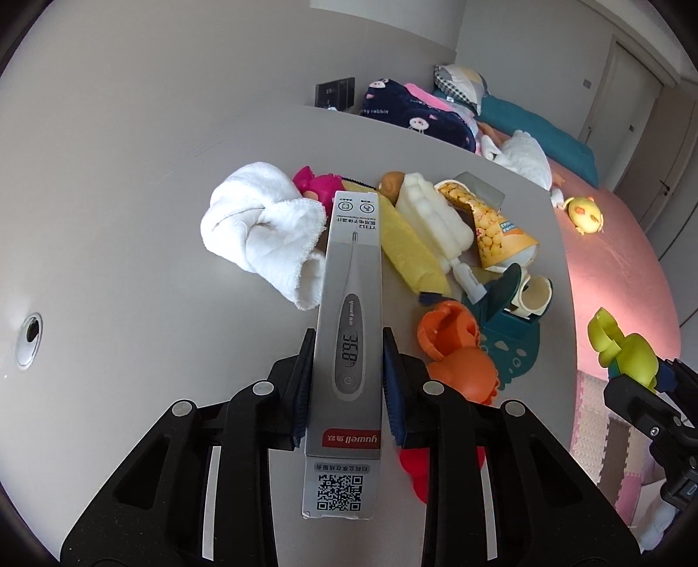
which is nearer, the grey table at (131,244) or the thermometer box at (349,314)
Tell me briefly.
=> Going with the thermometer box.
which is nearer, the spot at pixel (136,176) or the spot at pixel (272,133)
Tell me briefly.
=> Going with the spot at pixel (136,176).
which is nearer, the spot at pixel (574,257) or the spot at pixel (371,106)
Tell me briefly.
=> Going with the spot at pixel (371,106).
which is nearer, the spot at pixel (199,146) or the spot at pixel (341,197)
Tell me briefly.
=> Going with the spot at pixel (341,197).
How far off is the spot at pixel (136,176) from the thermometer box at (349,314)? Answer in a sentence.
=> The distance is about 30.9 centimeters.
